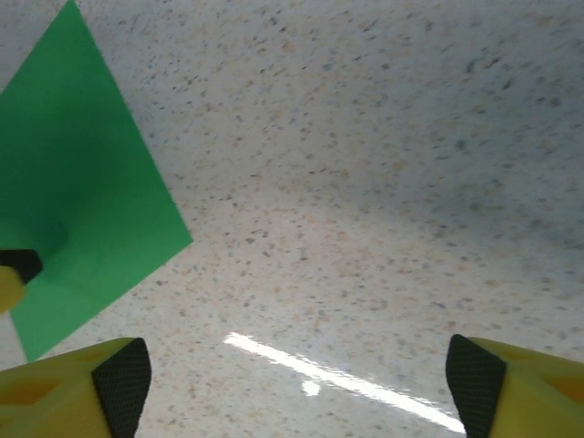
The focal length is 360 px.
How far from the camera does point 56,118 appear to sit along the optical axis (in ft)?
0.836

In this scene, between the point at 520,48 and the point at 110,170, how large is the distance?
0.232 metres

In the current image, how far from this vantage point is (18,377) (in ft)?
0.230

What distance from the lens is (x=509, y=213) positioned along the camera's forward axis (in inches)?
5.59

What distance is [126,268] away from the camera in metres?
0.230

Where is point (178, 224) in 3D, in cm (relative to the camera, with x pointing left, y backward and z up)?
(6.8, -21.1, -0.1)

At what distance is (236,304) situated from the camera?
197 mm

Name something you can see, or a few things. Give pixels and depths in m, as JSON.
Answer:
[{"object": "sheet", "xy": [78, 192], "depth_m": 0.248}]

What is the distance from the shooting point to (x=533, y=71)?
0.449ft

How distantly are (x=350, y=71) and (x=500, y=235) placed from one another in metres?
0.098

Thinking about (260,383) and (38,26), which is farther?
(38,26)

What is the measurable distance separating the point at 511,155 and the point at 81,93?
0.261 metres

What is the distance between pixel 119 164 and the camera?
230 mm

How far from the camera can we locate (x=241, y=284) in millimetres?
195

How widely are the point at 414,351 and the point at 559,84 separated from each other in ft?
0.401

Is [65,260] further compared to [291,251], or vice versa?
[65,260]

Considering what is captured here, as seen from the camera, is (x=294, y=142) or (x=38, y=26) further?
(x=38, y=26)

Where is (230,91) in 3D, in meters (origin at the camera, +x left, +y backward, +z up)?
(0.034, -0.194, 0.071)
